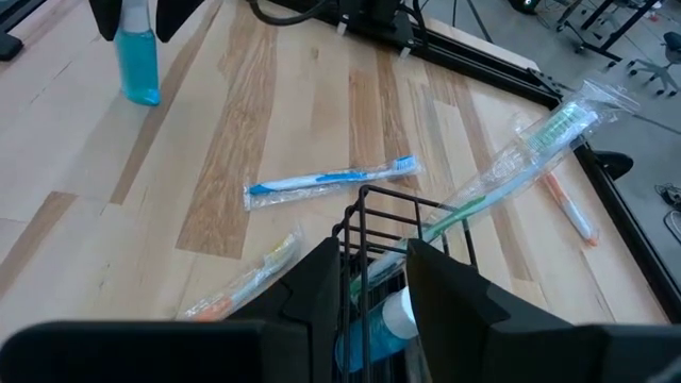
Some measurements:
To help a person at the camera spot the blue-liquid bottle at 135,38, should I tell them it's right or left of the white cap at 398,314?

left

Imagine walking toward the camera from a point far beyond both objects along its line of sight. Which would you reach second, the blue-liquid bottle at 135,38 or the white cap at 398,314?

the white cap

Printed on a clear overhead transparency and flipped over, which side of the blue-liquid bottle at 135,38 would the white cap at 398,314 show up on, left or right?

left

